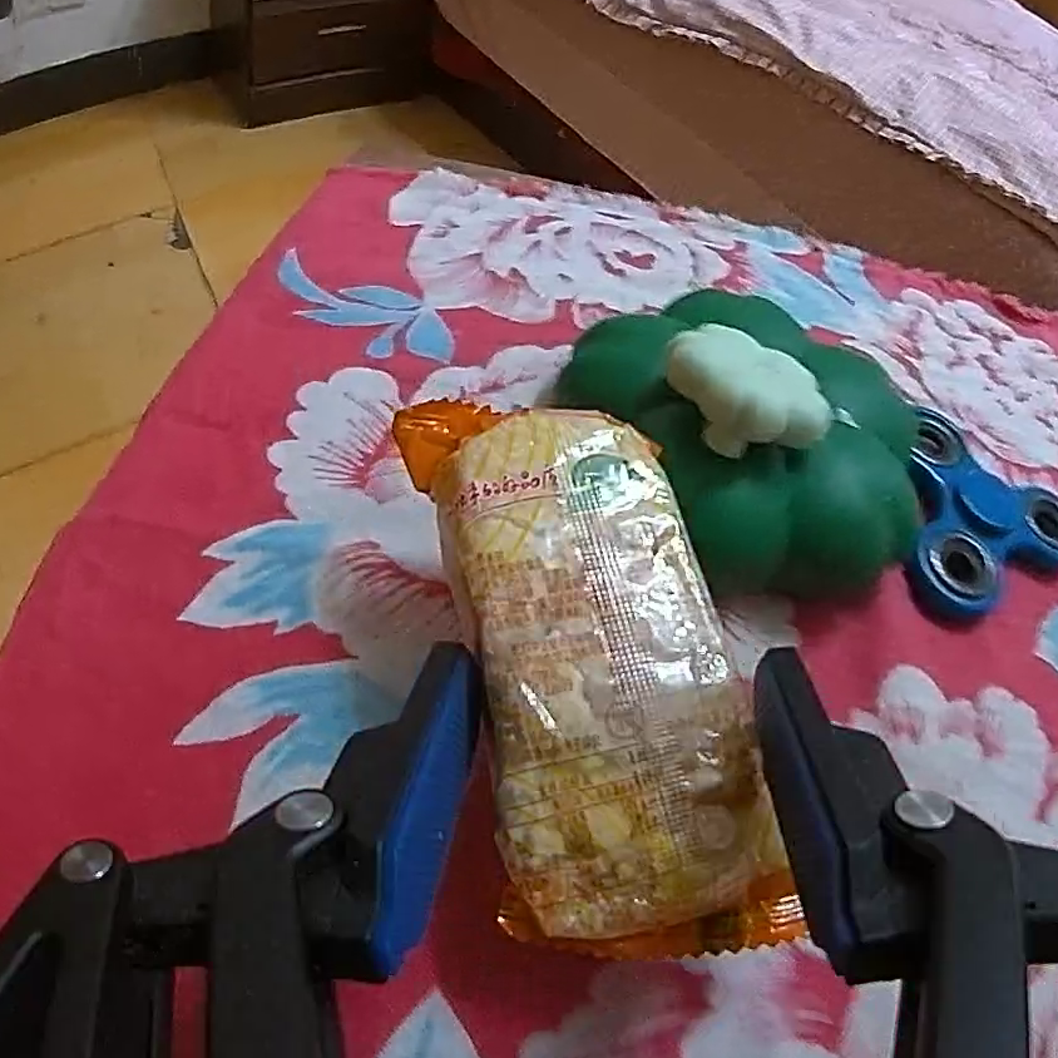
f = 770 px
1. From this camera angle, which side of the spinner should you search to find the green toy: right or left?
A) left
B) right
A)
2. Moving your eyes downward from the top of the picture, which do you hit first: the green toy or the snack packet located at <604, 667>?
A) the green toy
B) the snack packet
A)
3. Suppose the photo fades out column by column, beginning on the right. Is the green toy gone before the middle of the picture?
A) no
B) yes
B)
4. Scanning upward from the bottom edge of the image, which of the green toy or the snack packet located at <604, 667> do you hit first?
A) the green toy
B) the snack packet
B)
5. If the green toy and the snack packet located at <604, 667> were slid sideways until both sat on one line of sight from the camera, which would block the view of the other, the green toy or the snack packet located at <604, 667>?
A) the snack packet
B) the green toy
A)
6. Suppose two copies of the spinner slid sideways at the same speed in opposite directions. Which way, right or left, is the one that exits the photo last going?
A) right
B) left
B)
